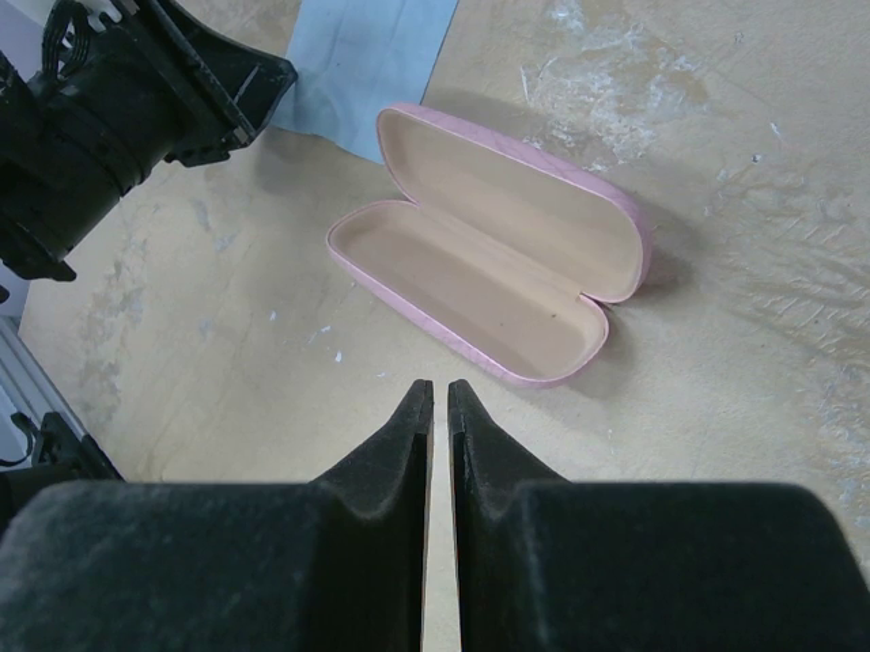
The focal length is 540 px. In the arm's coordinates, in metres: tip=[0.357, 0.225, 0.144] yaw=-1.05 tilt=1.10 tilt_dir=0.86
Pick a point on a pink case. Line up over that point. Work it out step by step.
Pink case: at (506, 243)
Where the gripper would land: (589, 388)
Error right in the image ≈ -0.039 m
Error up in the image ≈ 0.075 m
Image right, in the arm's axes = (cos(yaw), sin(yaw)) = (cos(-1.05), sin(-1.05)) = (0.498, -0.867)
Image up, in the arm's axes = (-sin(yaw), cos(yaw)) = (0.867, 0.498)
Move = error right × image right + error up × image up = -0.039 × (0.498, -0.867) + 0.075 × (0.867, 0.498) = (0.046, 0.071) m
New position = tip + move = (0.357, 0.225) + (0.046, 0.071) = (0.403, 0.296) m
Length of the move = √(0.046² + 0.071²) = 0.085 m
Already lined up (within 0.02 m)? 0.085 ≥ 0.02, so no
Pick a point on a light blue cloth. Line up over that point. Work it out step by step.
Light blue cloth: at (363, 55)
Where the gripper would land: (589, 388)
Error right in the image ≈ -0.138 m
Error up in the image ≈ 0.216 m
Image right, in the arm's axes = (cos(yaw), sin(yaw)) = (cos(-1.05), sin(-1.05)) = (0.498, -0.867)
Image up, in the arm's axes = (-sin(yaw), cos(yaw)) = (0.867, 0.498)
Move = error right × image right + error up × image up = -0.138 × (0.498, -0.867) + 0.216 × (0.867, 0.498) = (0.119, 0.227) m
New position = tip + move = (0.357, 0.225) + (0.119, 0.227) = (0.476, 0.452) m
Length of the move = √(0.119² + 0.227²) = 0.256 m
Already lined up (within 0.02 m)? 0.256 ≥ 0.02, so no
